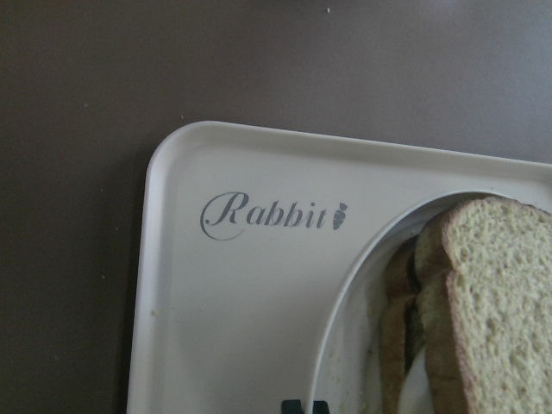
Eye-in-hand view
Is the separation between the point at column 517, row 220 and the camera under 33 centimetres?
Yes.

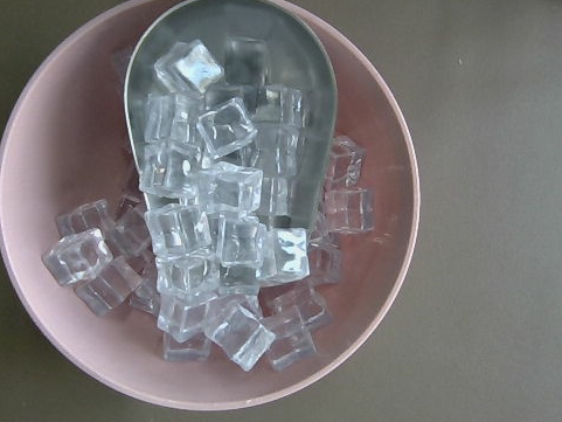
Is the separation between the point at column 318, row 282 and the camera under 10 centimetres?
No.

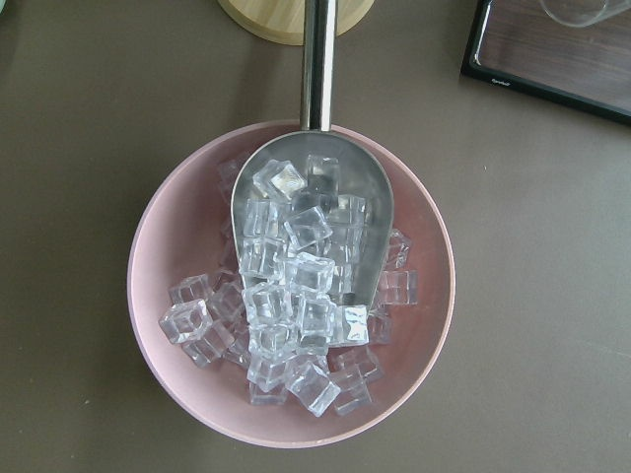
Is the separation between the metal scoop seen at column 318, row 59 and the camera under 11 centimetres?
No.

